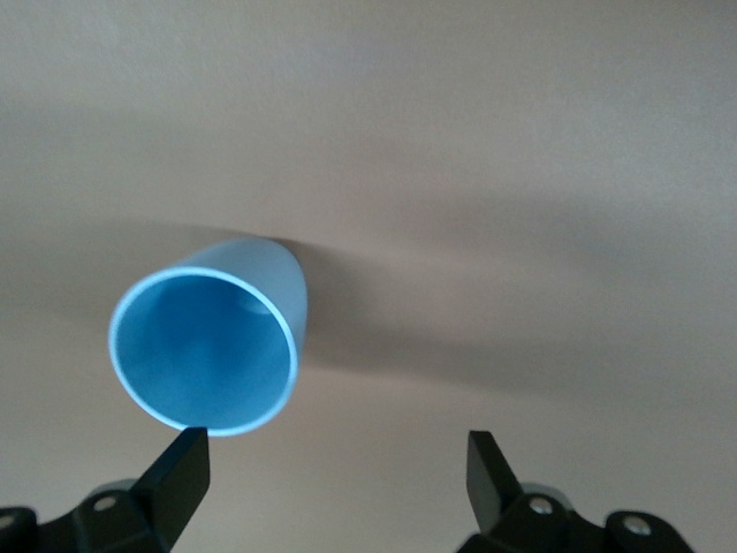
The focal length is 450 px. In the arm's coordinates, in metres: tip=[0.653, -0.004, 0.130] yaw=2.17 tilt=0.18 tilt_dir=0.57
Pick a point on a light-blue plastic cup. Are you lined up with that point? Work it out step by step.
Light-blue plastic cup: pixel (205, 339)
Where the gripper would land: (353, 311)
Error right in the image ~ -0.081 m
Error up in the image ~ 0.000 m
Image right, in the arm's axes = (cos(yaw), sin(yaw)) = (cos(2.17), sin(2.17)) = (-0.564, 0.826)
Image up, in the arm's axes = (-sin(yaw), cos(yaw)) = (-0.826, -0.564)
Move = error right * image right + error up * image up = -0.081 * (-0.564, 0.826) + 0.000 * (-0.826, -0.564) = (0.046, -0.067) m
Goal = tip + move = (0.653, -0.004) + (0.046, -0.067) = (0.699, -0.071) m
Distance to move = sqrt(0.046**2 + (-0.067)**2) = 0.081 m
Lined up (within 0.02 m)? 0.081 >= 0.02, so no
